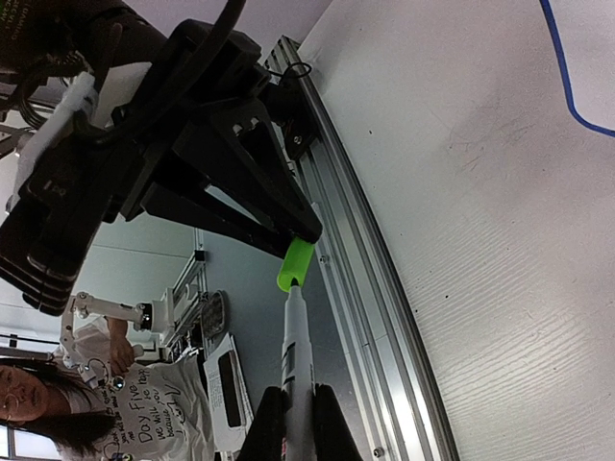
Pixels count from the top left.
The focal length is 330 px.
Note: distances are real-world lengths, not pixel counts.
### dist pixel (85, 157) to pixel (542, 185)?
approximately 291 mm

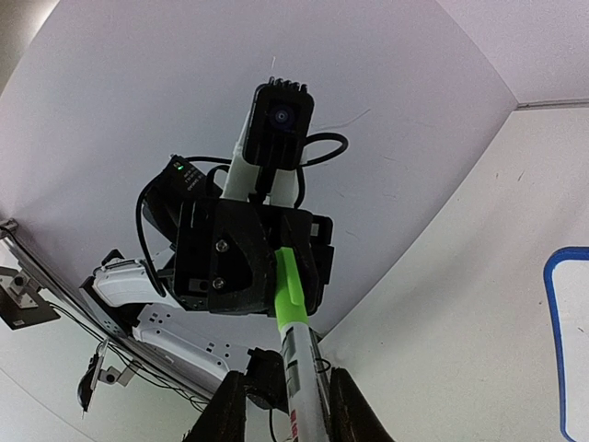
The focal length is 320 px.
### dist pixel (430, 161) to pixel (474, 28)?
approximately 336 mm

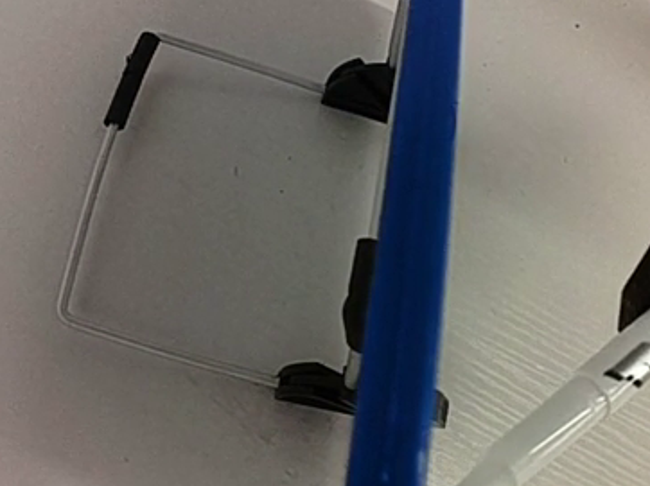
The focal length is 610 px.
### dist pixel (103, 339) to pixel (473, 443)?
approximately 171 mm

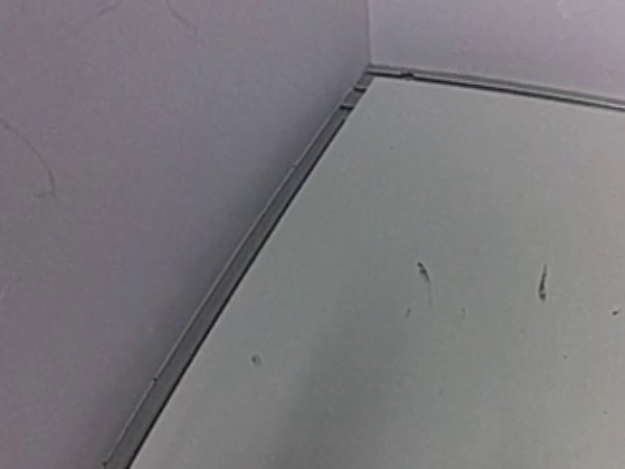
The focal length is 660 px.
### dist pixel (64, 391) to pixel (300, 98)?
approximately 254 mm

